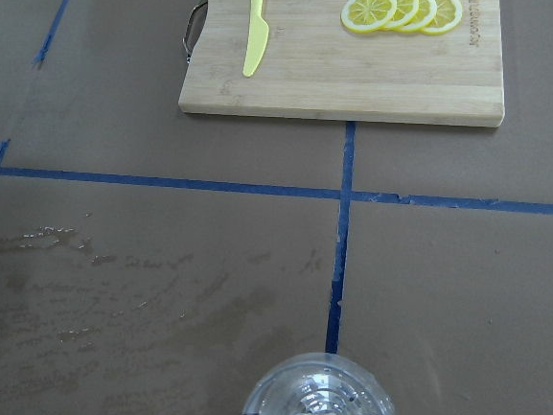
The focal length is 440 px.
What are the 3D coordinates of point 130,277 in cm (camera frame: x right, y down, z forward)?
(-14.1, 6.8, 42.9)

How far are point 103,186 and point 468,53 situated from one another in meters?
0.404

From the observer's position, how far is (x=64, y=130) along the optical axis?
20.12 inches

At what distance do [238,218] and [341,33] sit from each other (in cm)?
23.3

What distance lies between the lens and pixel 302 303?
0.394 m

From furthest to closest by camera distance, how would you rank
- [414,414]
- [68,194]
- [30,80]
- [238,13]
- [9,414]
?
1. [30,80]
2. [238,13]
3. [68,194]
4. [9,414]
5. [414,414]

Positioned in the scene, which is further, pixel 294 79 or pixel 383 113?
pixel 294 79

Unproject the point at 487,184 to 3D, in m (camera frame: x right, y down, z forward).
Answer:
(0.195, -0.021, 0.411)

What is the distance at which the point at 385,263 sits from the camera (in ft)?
1.304

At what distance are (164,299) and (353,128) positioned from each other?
0.824 feet

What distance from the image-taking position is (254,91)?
47.0cm

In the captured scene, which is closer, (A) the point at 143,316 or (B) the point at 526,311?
(B) the point at 526,311

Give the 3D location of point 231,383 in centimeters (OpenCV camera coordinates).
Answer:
(-3.8, 15.0, 37.8)

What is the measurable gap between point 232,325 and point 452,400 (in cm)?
18.9

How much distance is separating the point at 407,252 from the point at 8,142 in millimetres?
465

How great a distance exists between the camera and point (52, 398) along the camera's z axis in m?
0.395

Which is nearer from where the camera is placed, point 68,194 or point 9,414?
point 9,414

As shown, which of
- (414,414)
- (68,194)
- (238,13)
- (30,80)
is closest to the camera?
(414,414)

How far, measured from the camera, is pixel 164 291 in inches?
16.45

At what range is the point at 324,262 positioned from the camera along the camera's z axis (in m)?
0.406

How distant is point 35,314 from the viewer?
0.429 metres

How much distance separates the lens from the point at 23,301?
1.430ft

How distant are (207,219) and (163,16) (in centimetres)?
29.1
